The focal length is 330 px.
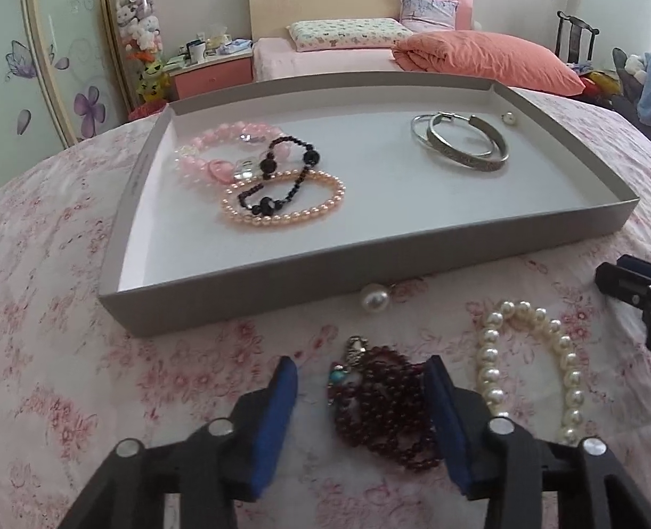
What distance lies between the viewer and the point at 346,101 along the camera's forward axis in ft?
0.889

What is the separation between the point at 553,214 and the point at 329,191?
128 millimetres

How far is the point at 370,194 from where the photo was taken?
194 mm

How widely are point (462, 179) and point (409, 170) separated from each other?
0.037 metres

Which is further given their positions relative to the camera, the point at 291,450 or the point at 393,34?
the point at 393,34

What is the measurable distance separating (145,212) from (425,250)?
6.29 inches

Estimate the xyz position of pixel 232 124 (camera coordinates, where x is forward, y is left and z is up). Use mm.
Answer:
(242, 78, 114)

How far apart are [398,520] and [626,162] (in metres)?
0.437

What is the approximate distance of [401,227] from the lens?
176 millimetres

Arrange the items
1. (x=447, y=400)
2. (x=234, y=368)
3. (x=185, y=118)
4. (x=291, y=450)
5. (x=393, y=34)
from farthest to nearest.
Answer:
(x=393, y=34) → (x=185, y=118) → (x=234, y=368) → (x=291, y=450) → (x=447, y=400)

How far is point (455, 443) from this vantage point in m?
0.070

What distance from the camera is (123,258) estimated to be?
0.459 ft

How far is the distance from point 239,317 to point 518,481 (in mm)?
125

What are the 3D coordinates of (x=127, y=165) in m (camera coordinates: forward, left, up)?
(0.244, 0.179, 0.090)

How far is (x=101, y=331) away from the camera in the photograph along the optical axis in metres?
0.141

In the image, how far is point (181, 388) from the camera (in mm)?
123

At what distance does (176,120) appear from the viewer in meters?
0.246

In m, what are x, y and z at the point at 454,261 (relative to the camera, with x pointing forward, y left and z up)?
(0.147, -0.061, 0.002)

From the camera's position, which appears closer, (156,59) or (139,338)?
(139,338)

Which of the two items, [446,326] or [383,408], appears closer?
[383,408]

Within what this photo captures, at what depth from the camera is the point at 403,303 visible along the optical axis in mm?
145

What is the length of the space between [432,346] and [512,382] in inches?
1.57

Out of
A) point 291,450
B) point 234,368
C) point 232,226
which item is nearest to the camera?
point 291,450
